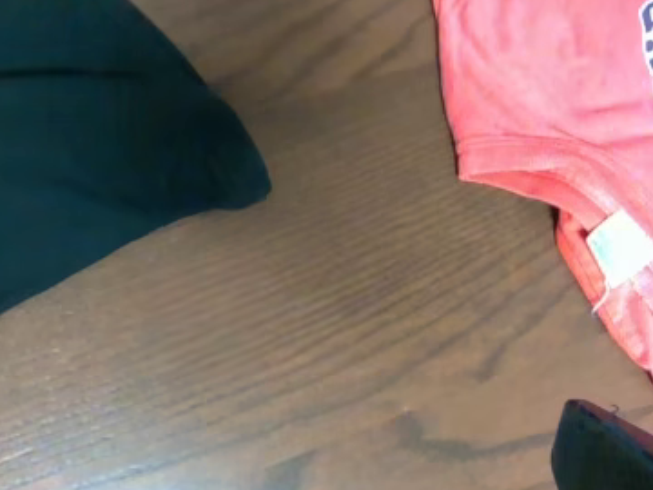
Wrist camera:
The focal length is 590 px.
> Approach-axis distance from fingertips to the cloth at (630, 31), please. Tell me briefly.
Still 298 millimetres.
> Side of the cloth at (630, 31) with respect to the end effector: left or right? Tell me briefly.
Right, I think.
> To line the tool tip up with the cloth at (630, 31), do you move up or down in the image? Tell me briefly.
In the picture, up.
